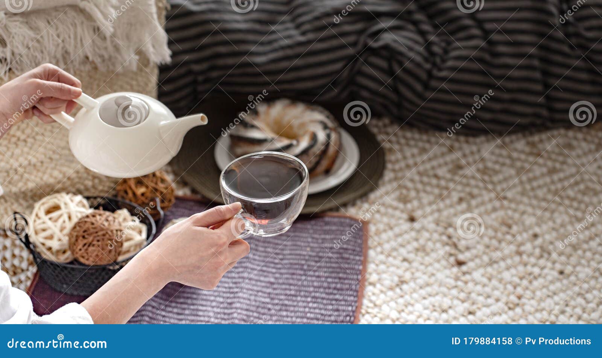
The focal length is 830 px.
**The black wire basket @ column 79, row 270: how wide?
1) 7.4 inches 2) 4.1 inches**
1)

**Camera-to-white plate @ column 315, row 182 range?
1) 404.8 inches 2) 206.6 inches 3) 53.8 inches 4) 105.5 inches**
3)

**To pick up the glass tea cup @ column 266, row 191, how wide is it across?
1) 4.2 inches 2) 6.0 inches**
1)

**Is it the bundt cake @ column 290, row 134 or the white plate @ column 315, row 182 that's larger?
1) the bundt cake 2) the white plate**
2)

